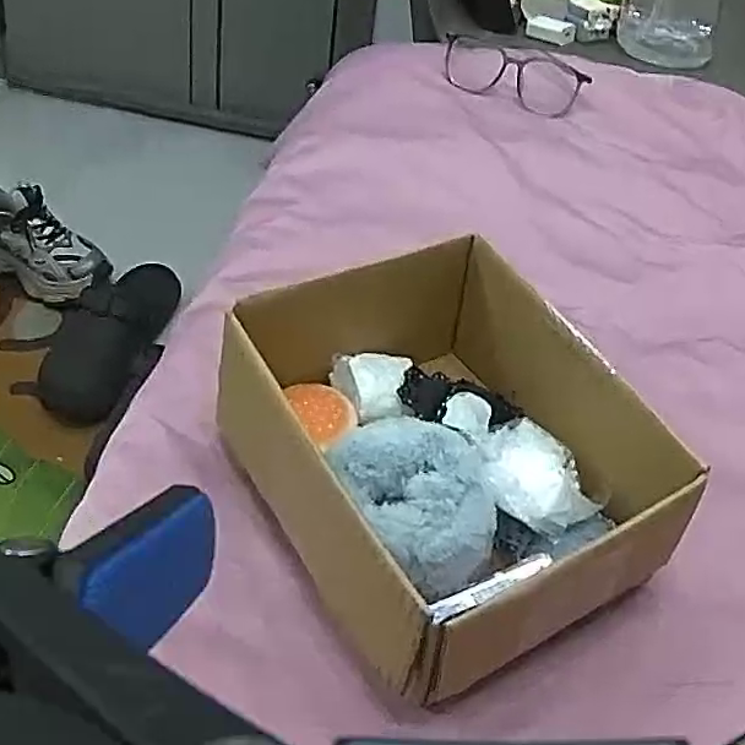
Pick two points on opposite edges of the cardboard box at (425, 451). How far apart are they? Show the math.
True span ≈ 17.9 cm
Edges: (287, 536), (592, 350)
Span in the image = √((592 − 287)² + (536 − 350)²) = 357 px
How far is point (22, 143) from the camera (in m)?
1.46
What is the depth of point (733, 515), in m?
0.51
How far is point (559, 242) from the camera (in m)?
0.68
